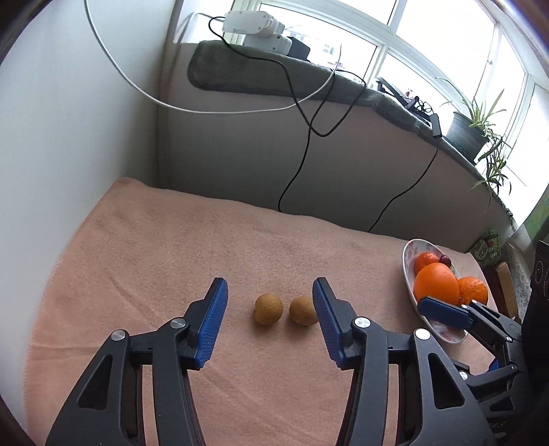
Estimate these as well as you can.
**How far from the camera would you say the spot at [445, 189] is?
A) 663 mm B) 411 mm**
B

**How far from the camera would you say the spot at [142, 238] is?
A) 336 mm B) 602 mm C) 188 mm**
C

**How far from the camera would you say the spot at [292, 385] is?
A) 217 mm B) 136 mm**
B

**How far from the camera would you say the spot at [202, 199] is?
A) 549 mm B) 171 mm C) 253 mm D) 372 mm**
C

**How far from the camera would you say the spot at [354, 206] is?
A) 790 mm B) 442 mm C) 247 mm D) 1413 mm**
B

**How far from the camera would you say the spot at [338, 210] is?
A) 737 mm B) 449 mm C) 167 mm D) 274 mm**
B

